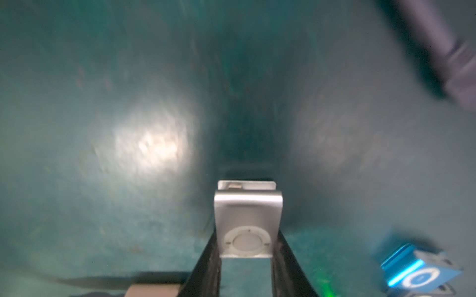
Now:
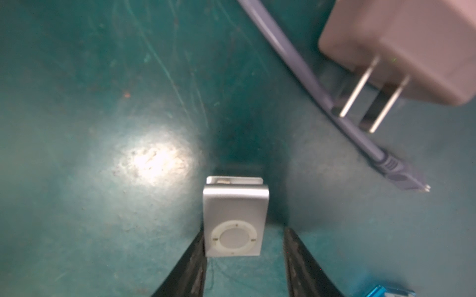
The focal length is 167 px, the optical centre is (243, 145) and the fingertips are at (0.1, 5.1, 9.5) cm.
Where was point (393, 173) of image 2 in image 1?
[460, 77]
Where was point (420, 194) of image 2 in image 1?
out of view
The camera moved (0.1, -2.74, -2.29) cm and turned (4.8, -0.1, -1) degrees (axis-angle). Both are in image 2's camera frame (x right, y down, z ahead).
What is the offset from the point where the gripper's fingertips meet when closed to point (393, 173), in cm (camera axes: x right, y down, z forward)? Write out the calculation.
In image 1: (460, 77)
Lens distortion: small
With the camera's turn undone = (460, 77) rotated by (-4.8, 0.1, 1) degrees = (456, 96)
Parallax in y = 96 - 173 = -77 px
Pixels from centre = 96 - 145 = -49 px
Depth = (focal length * move down - pixels from centre * move ahead) / parallax = (167 * (-2.74) - (-49) * (-2.29)) / (-77) = (-457.58 - 112.21) / (-77) = -569.79 / (-77) = 7.4 cm
Right of the camera = (x - centre x) * depth / focal length = (393 - 243) * 7.4 / 167 = 6.6 cm
Down from the camera = (y - centre y) * depth / focal length = (173 - 145) * 7.4 / 167 = 1.2 cm
Offset = (right, down, depth) - fingertips = (6.6, 1.2, 7.4) - (0.1, 5.1, 9.5) = (6.5, -3.9, -2.1) cm
Between the fingers? no
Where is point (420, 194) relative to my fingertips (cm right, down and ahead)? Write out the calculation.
In image 1: out of view, so can't triangulate
Estimated depth: about 9.1 cm
Right of the camera: about 9.6 cm
Down from the camera: about 2.5 cm
Offset = (right, down, depth) - fingertips = (9.6, 2.5, 9.1) - (0.1, 5.1, 9.5) = (9.5, -2.6, -0.4) cm
Between the fingers? no
